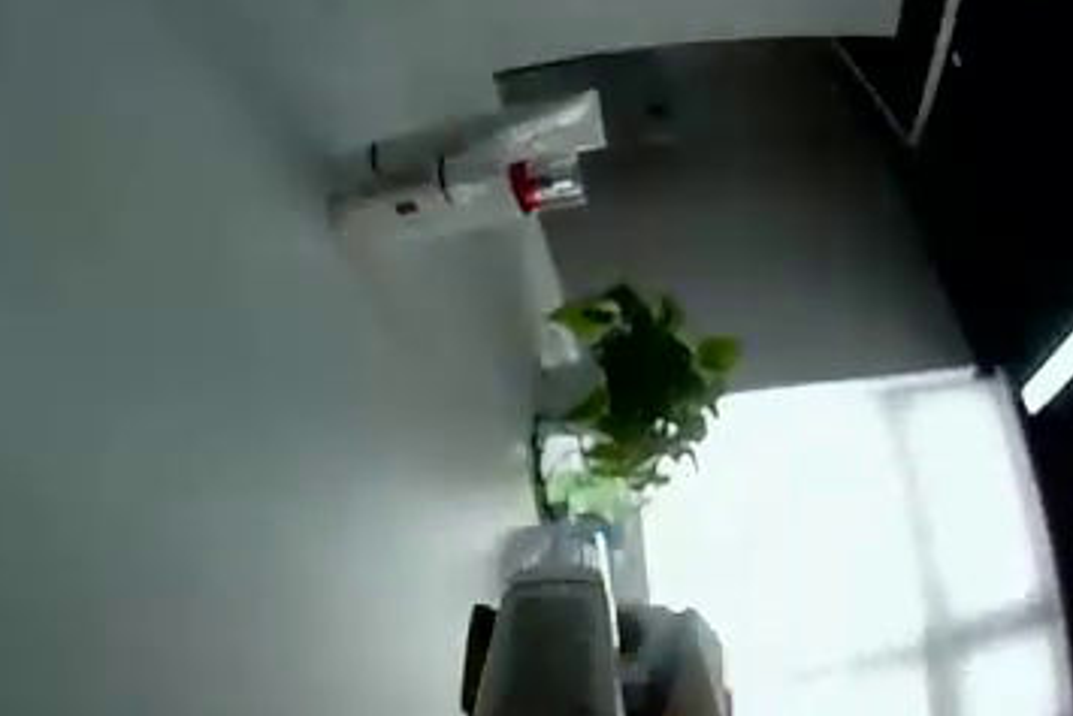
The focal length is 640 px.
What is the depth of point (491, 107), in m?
1.030
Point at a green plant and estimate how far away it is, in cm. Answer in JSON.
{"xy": [666, 376], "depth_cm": 112.9}
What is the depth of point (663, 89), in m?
3.183
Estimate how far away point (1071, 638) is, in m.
2.038
